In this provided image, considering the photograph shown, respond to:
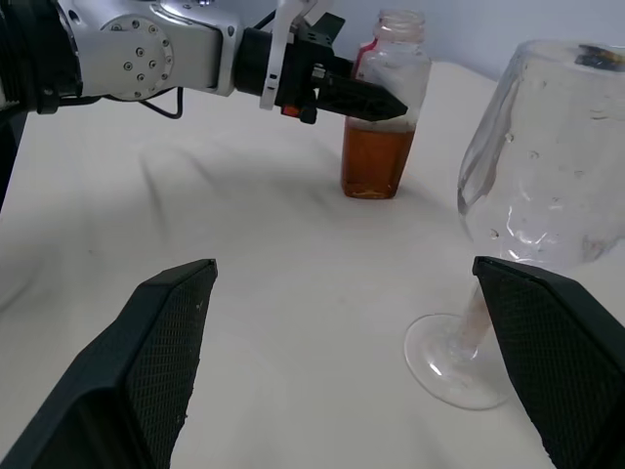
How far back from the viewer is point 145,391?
0.062 meters

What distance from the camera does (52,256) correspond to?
0.925ft

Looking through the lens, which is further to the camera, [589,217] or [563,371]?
[589,217]

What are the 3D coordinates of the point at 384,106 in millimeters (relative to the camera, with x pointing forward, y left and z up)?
(313, -63, 104)

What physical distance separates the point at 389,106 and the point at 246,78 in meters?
0.116

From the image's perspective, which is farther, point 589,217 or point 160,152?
point 160,152

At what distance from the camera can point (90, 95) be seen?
25.6 cm

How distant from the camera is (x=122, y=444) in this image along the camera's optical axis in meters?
0.059

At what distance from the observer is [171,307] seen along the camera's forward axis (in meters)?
0.073

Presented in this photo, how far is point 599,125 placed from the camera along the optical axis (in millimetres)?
126

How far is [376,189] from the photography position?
1.204 ft

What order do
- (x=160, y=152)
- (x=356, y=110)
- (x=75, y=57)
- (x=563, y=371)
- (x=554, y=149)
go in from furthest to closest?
(x=160, y=152) → (x=356, y=110) → (x=75, y=57) → (x=554, y=149) → (x=563, y=371)

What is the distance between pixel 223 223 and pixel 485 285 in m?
0.257

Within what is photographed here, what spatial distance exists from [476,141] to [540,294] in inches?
3.96

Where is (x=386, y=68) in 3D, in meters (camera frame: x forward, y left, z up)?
(0.304, -0.063, 0.131)

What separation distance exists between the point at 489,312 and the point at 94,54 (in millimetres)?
270

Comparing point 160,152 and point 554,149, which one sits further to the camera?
point 160,152

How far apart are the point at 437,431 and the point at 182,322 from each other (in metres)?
0.173

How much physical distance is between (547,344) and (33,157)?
0.470 m

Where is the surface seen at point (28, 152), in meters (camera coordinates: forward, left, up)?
(0.401, 0.293, 0.086)

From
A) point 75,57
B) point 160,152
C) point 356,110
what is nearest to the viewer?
point 75,57

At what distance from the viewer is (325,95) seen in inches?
11.81

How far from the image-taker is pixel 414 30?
0.302 m
